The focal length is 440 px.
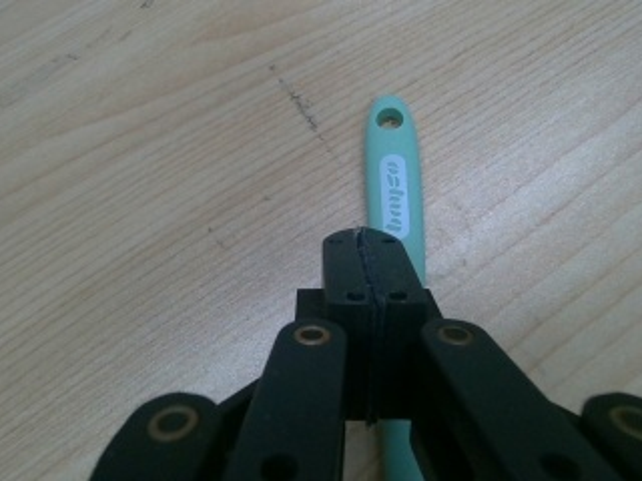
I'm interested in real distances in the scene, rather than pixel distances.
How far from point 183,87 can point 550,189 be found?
0.386ft

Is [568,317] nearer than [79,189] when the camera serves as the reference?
Yes

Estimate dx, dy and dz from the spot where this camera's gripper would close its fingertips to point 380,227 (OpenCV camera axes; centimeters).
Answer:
(0.8, -1.1, 0.0)

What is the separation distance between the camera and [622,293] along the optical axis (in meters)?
0.110

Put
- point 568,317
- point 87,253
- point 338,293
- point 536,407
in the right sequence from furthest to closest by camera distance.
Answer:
point 87,253 → point 568,317 → point 338,293 → point 536,407

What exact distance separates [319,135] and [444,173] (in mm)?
39

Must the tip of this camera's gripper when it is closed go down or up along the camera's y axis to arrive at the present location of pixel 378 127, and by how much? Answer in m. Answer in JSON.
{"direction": "up", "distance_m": 0.040}

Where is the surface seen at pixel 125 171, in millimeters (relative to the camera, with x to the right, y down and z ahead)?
(-62, -22, 137)

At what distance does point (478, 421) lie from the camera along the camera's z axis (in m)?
0.054

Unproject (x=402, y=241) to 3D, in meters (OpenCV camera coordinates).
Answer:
(0.020, 0.000, 0.105)

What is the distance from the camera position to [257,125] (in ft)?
0.448

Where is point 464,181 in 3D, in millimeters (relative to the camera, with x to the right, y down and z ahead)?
(40, -17, 124)

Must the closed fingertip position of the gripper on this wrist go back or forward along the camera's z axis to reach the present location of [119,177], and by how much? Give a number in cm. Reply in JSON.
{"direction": "forward", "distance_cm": 2.3}

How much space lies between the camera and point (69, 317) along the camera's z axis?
12.5cm

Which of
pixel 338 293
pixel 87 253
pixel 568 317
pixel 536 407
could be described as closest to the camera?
pixel 536 407

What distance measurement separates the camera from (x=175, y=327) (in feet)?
0.394

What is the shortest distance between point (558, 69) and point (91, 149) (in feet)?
0.488

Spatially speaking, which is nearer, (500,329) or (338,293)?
(338,293)

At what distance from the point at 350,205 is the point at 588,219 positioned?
64 mm

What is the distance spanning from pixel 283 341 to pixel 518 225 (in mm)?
79

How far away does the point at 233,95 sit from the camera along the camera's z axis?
5.55 inches

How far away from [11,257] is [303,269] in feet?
0.303

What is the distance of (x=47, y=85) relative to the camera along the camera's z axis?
0.151 m

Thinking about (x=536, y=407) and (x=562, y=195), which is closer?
(x=536, y=407)

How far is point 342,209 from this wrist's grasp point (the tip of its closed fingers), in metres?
0.020

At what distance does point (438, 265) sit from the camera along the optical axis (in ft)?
0.385

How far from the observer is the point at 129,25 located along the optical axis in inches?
6.11
